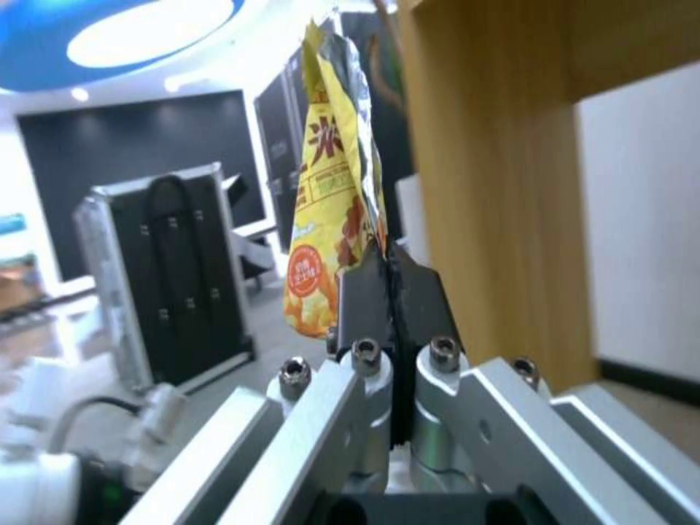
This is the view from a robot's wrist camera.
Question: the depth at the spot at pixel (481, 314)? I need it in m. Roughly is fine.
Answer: Roughly 0.51 m.

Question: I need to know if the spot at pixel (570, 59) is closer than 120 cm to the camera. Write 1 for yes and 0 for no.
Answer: 1

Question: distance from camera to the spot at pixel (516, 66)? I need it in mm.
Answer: Depth: 525 mm.

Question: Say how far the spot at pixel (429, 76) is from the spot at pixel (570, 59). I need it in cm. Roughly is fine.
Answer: Looks like 34 cm.

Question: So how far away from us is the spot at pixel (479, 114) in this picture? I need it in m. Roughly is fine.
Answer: It's about 0.49 m away.

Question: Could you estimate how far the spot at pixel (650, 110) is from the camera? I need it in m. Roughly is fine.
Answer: The depth is 0.76 m.

